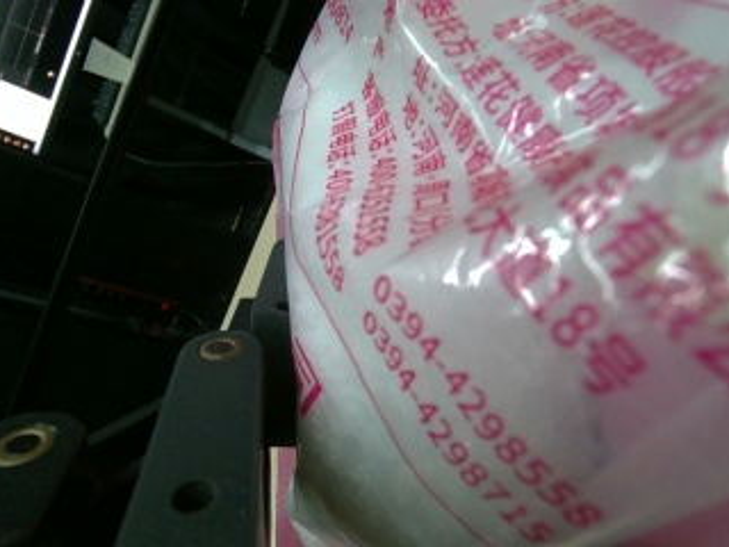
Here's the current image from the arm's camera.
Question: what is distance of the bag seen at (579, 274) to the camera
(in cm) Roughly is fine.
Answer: around 5 cm

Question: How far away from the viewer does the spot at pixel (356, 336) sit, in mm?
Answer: around 72 mm

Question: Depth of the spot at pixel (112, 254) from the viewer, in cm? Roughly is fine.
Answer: around 164 cm

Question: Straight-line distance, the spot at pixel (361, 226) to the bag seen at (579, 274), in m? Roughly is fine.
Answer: around 0.03 m

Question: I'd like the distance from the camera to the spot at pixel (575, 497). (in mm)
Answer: around 59 mm

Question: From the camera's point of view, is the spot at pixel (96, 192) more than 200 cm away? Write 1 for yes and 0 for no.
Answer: 0

